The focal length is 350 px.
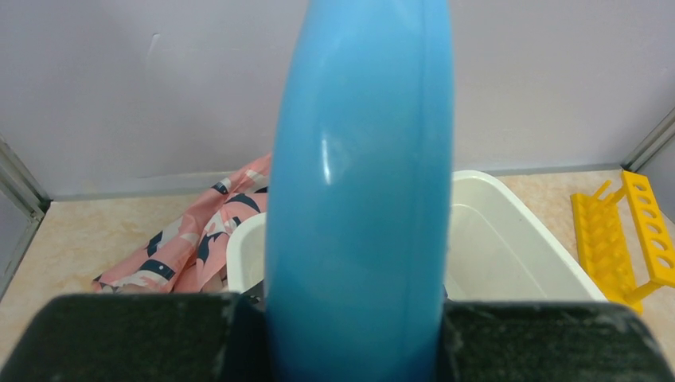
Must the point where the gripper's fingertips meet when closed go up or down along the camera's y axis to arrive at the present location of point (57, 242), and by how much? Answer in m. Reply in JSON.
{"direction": "down", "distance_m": 0.057}

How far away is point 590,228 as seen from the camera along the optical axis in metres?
0.608

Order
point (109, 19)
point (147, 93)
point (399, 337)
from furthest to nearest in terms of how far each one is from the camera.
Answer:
point (147, 93), point (109, 19), point (399, 337)

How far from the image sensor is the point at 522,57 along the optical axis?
0.535 meters

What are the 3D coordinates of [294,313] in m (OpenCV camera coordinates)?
(-0.010, 0.024, 0.068)

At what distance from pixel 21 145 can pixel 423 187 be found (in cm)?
65.6

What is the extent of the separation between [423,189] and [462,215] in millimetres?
426

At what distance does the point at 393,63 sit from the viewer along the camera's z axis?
66mm

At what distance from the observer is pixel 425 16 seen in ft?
0.227

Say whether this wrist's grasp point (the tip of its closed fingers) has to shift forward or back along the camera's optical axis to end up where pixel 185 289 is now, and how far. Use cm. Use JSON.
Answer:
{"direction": "back", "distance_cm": 6.0}

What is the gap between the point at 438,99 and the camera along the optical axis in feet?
0.217

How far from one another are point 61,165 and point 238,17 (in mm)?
377

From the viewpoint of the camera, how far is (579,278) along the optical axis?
1.106ft

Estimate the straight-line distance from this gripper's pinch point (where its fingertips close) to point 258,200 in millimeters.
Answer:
343

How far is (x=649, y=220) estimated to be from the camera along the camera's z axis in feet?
1.699

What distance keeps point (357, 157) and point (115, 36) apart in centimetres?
48.8

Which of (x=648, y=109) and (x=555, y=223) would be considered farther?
(x=648, y=109)

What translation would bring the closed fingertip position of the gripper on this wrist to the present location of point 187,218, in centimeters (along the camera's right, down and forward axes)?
(-20.8, 1.7, 30.9)

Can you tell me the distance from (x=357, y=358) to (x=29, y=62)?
0.564m

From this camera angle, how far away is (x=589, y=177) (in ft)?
2.369

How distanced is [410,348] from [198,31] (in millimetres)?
476

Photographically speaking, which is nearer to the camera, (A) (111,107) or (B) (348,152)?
(B) (348,152)

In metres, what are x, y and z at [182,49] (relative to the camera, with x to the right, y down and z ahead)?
(-0.209, -0.184, 0.443)

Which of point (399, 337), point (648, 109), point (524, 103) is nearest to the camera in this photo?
point (399, 337)

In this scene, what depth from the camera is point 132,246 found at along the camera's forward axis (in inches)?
20.16

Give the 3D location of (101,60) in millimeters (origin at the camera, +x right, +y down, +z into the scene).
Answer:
(-310, -167, 435)

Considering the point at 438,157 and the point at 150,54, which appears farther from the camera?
the point at 150,54
